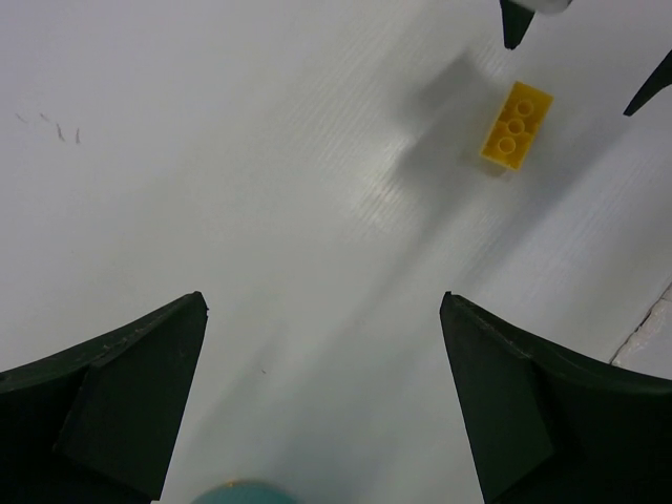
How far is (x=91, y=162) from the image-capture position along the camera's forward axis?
35.5 centimetres

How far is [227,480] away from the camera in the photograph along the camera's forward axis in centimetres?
33.5

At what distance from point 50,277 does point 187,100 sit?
0.19 m

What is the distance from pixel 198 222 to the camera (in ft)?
1.13

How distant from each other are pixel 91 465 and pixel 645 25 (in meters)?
0.44

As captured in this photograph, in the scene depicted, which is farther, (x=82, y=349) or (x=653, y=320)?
(x=653, y=320)

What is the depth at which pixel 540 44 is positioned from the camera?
33.1cm

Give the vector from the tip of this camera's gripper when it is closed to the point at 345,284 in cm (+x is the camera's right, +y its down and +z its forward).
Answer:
(1.2, 0.7, 18.5)

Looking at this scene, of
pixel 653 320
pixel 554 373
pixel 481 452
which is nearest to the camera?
pixel 554 373

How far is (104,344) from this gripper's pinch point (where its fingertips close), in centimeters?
7.2

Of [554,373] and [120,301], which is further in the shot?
[120,301]

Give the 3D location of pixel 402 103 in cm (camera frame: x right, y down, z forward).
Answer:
(5.1, -12.3, 33.7)

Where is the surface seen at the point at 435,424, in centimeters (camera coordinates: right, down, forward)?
(7.6, 13.7, 32.5)

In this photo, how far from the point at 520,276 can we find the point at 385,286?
106mm

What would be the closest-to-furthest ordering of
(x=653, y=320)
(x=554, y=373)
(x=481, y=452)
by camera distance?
(x=554, y=373), (x=481, y=452), (x=653, y=320)

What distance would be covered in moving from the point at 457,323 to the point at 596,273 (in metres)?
0.25

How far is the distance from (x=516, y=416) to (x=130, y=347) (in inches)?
3.52

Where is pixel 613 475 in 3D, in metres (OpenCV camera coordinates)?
(0.041, 0.033, 0.061)

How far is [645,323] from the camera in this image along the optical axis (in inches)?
12.37

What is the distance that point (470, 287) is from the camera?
1.074 feet

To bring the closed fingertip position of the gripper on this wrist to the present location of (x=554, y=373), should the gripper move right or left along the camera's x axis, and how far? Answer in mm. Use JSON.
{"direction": "right", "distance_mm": 46}

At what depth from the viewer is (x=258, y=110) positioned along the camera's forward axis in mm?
345

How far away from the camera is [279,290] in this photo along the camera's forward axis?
0.34 metres

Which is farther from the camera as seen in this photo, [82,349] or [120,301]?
[120,301]

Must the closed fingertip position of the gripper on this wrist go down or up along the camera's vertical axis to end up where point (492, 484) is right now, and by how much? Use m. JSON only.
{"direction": "down", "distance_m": 0.039}

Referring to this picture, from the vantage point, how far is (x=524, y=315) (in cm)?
32.3

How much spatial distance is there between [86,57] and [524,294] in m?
0.42
